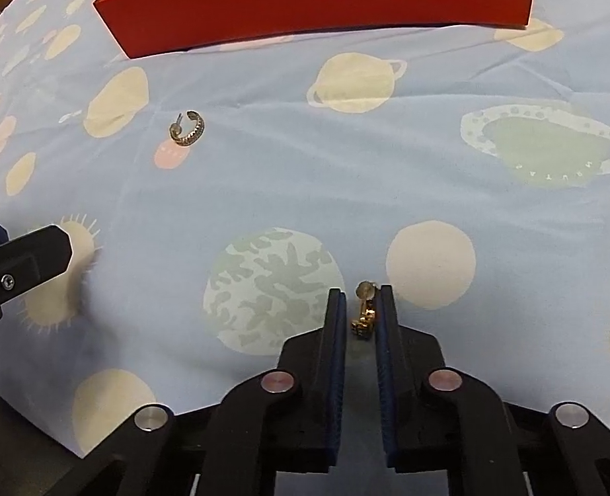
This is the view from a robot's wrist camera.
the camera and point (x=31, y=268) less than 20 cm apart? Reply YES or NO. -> YES.
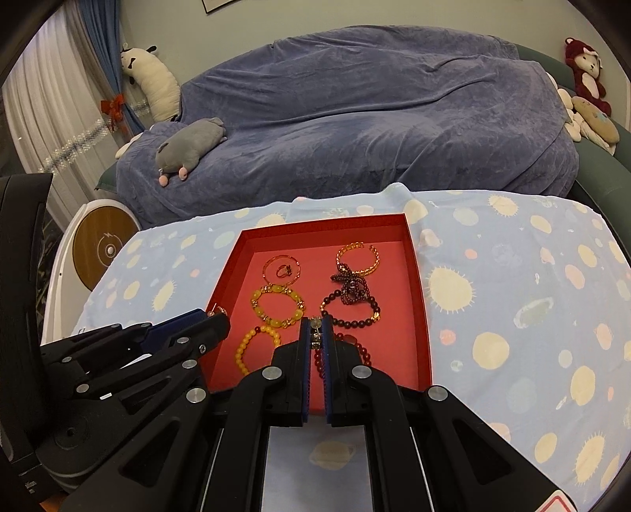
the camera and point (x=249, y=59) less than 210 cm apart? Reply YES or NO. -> YES.
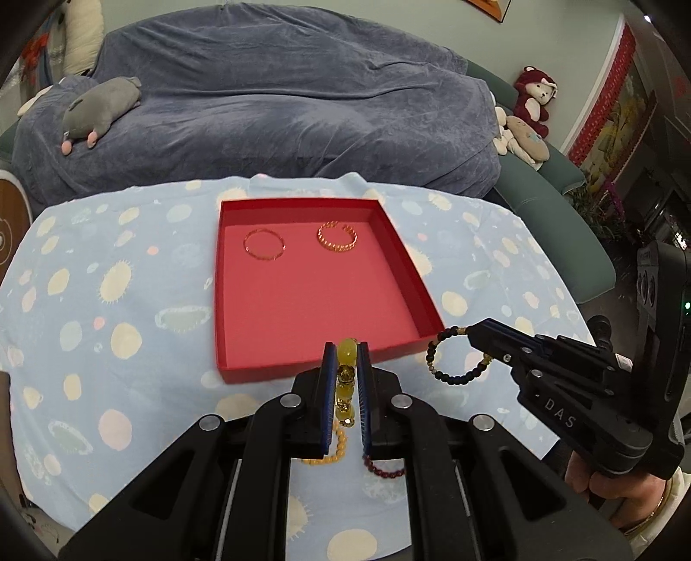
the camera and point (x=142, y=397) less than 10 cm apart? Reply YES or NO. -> NO.
